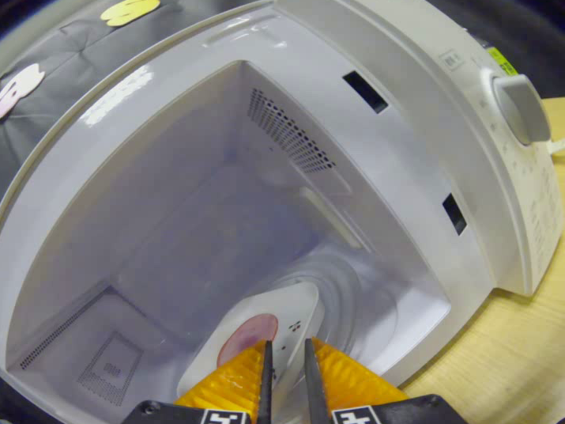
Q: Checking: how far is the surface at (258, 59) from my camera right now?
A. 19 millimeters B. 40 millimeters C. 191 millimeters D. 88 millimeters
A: D
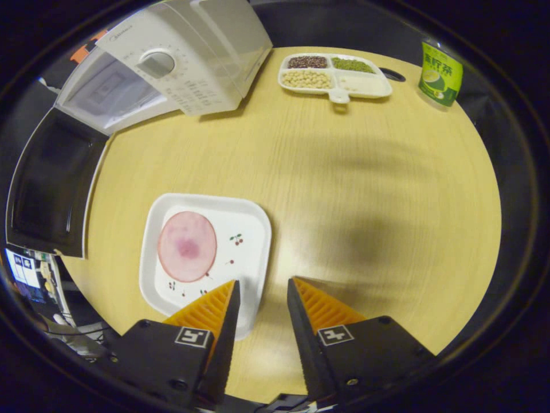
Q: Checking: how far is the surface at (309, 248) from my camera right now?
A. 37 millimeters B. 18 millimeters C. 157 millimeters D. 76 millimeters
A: C
